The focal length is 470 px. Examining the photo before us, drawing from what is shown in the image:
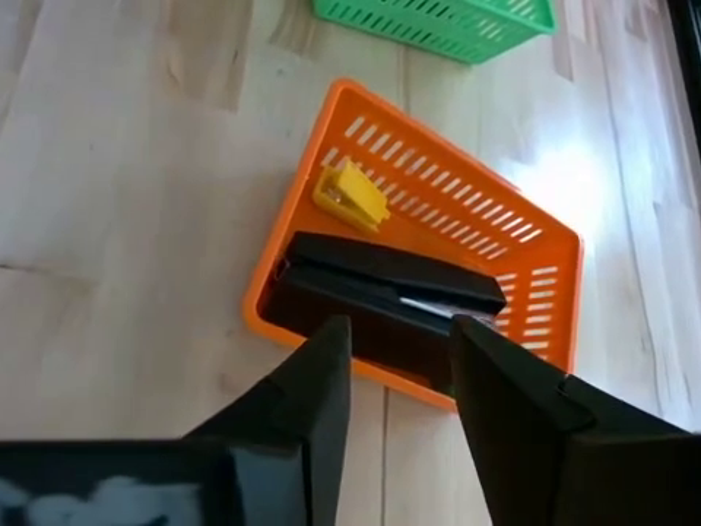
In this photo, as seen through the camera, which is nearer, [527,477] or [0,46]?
[527,477]

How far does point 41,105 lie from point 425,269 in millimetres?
175

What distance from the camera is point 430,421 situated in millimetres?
238

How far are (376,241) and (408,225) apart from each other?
0.024m

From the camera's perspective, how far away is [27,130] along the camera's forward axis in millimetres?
188

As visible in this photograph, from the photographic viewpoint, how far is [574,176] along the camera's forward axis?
348 mm

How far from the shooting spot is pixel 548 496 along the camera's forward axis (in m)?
0.064

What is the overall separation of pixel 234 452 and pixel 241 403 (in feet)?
0.110

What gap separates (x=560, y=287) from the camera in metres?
0.236

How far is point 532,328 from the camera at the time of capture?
238mm

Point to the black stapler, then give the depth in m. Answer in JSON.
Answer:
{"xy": [390, 285], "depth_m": 0.209}

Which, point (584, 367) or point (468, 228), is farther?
point (584, 367)

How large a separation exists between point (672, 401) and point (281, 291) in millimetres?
314

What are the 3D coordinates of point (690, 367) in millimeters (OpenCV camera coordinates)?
(262, 81, 356)

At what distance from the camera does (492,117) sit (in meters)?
0.321

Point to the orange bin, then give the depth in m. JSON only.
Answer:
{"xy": [542, 256], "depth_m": 0.251}

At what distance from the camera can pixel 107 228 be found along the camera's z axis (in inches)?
7.58

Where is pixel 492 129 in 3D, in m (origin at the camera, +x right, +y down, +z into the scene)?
(0.096, -0.090, 0.318)

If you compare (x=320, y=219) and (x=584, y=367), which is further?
(x=584, y=367)
